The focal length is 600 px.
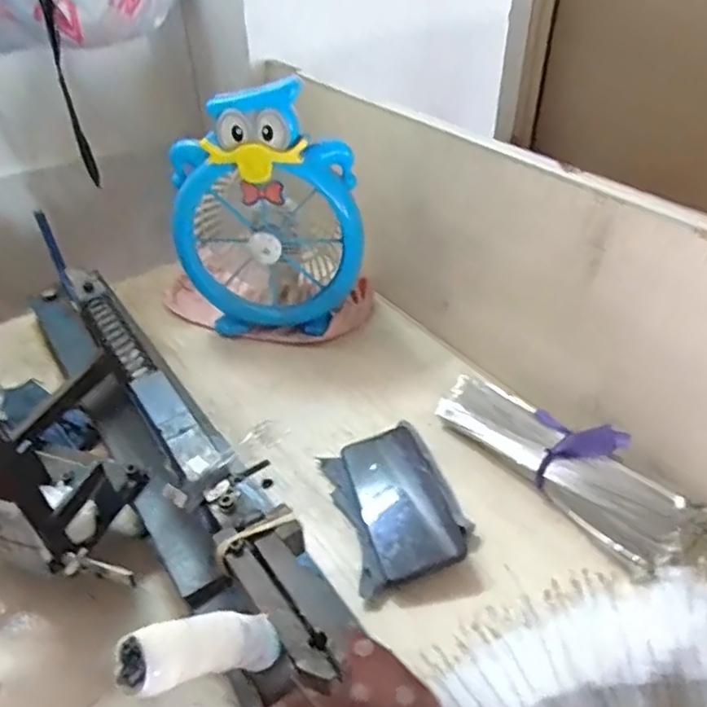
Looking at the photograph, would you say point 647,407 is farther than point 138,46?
No

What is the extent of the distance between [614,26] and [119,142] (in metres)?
1.342

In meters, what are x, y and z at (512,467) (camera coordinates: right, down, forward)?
(0.163, 0.117, 0.614)

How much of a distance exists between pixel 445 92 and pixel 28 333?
31.97 inches

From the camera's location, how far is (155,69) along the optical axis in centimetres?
100.8

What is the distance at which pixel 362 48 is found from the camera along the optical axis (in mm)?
999

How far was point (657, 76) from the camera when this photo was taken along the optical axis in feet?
5.572

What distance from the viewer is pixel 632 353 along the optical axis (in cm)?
55.3

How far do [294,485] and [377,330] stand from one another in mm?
241

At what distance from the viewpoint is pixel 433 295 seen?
77.2 cm

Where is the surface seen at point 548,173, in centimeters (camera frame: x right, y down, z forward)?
(17.3, -16.0, 53.0)

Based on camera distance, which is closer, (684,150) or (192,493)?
(192,493)

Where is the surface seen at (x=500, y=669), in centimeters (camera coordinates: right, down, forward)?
(9.9, 21.2, 40.3)

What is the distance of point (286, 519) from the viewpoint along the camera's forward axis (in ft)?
1.277

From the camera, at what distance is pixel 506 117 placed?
158.3 centimetres

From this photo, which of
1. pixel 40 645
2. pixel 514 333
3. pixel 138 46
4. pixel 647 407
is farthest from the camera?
pixel 138 46

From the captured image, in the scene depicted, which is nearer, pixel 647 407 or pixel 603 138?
pixel 647 407

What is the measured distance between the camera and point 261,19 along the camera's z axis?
2.824 feet

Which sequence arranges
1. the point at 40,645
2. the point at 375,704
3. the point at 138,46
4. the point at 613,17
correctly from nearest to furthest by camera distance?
the point at 375,704 → the point at 40,645 → the point at 138,46 → the point at 613,17

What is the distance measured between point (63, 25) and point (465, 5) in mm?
647

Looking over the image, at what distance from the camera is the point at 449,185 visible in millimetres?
671

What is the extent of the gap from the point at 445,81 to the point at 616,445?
793mm

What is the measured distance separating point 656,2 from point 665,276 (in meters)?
1.477
